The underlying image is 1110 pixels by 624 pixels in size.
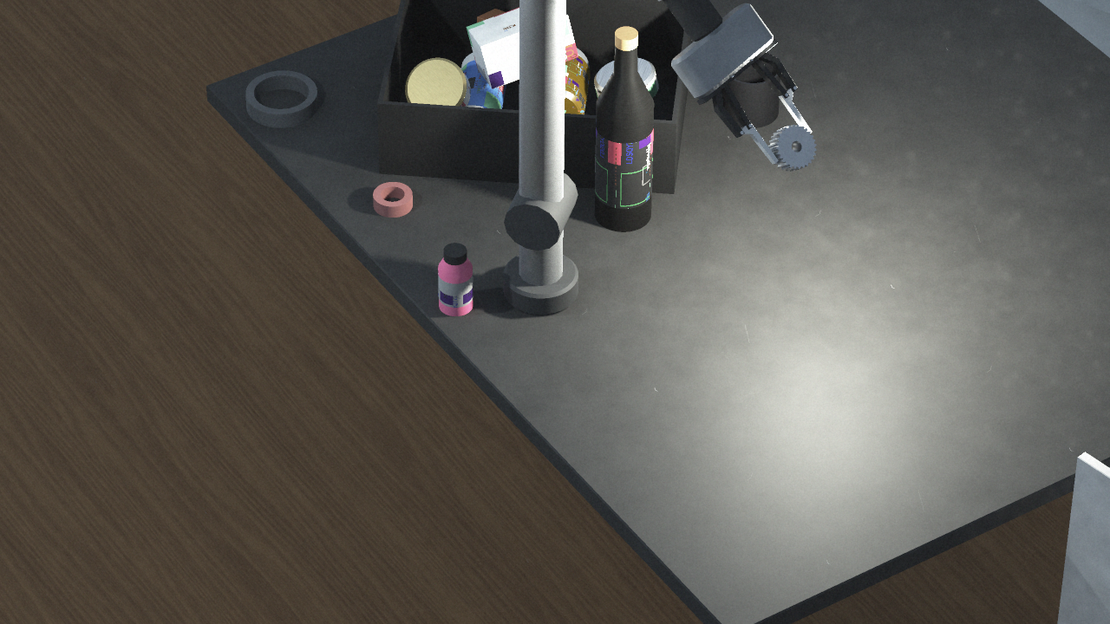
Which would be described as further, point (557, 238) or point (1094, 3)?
point (1094, 3)

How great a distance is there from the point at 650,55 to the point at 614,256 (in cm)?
43.2

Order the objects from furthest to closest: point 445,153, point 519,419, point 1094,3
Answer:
point 1094,3, point 445,153, point 519,419

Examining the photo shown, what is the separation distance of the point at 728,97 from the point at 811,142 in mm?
121

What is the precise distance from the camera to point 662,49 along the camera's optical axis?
18.499 ft

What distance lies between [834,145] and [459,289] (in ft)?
2.04

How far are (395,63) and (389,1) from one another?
187.0cm

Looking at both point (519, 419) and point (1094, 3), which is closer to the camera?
point (519, 419)

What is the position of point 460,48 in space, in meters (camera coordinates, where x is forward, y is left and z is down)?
(5.668, 0.132, -0.371)

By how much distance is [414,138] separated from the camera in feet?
17.75

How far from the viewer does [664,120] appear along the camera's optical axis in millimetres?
5354

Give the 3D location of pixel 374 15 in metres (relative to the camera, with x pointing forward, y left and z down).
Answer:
(7.321, 0.328, -0.539)

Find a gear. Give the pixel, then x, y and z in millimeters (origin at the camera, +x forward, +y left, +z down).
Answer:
[799,146], at (4991, -303, -205)

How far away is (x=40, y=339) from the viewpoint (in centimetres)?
663.8

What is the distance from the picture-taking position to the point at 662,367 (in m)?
5.16

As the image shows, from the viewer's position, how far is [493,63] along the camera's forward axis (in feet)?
17.88

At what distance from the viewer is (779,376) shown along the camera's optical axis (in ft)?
16.89

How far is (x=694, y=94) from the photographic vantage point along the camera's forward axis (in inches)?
195.05
